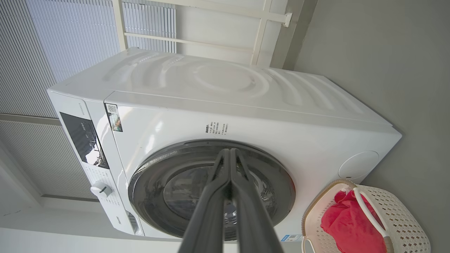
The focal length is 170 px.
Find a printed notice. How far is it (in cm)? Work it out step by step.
Position in the image: (216, 127)
Edge pixels: (205, 127), (228, 128)
Apparent span = √((228 - 205)² + (128 - 127)²) = 23 px
Actual span ≈ 4.8 cm
Depth = focal length × actual span / apparent span = 170 × 4.8 / 23 = 35.5 cm
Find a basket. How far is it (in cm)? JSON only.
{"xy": [403, 234], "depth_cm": 30.4}
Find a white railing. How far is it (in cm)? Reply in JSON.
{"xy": [264, 15], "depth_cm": 100.3}
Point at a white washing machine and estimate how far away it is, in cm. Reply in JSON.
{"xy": [155, 108], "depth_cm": 34.6}
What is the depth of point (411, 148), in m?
0.395
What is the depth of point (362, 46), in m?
0.566
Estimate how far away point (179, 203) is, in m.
0.537
